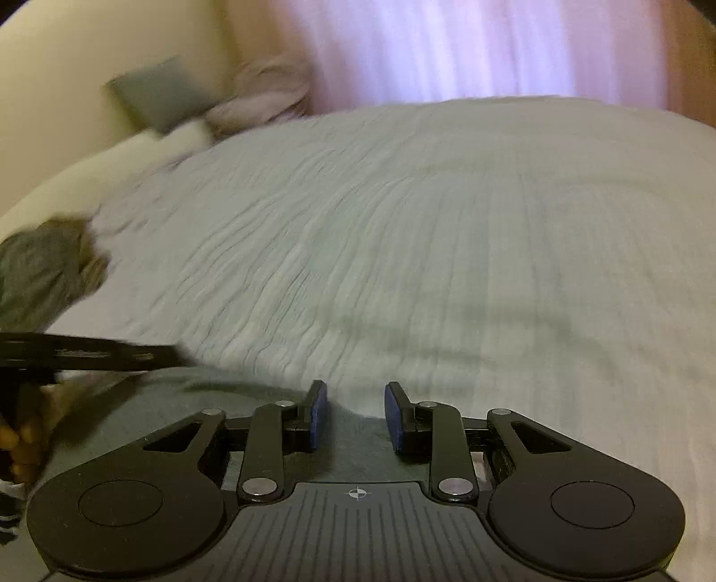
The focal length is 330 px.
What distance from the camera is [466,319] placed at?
19.3cm

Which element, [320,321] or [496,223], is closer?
[320,321]

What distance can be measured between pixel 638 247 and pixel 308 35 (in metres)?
1.701

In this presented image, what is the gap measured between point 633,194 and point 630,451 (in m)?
0.312

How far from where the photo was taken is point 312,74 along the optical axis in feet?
4.422

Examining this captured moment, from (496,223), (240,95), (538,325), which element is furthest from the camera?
(240,95)

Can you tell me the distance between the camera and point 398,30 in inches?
42.62

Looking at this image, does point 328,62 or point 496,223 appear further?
point 328,62

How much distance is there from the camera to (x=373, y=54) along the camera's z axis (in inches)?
47.24

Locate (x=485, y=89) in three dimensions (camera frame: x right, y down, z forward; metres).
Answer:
(0.545, -0.947, 1.136)

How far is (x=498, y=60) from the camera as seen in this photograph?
3.356 ft

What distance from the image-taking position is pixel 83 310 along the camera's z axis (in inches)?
13.42

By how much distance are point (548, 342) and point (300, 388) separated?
0.136 m

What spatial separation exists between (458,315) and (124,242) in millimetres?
586

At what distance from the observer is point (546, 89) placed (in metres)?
1.017

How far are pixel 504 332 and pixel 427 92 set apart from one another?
146.7cm

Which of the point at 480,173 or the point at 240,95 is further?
the point at 240,95

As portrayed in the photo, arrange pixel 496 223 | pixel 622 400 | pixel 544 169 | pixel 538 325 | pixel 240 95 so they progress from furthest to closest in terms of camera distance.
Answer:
pixel 240 95 → pixel 544 169 → pixel 496 223 → pixel 538 325 → pixel 622 400

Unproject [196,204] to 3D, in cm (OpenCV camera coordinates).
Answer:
(-29.0, -18.5, 52.2)

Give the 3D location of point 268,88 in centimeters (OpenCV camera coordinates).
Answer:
(-43.8, -106.4, 131.2)

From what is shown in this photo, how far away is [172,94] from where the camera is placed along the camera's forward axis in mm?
1032

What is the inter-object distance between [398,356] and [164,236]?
0.450 meters

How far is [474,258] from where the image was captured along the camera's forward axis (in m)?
0.237
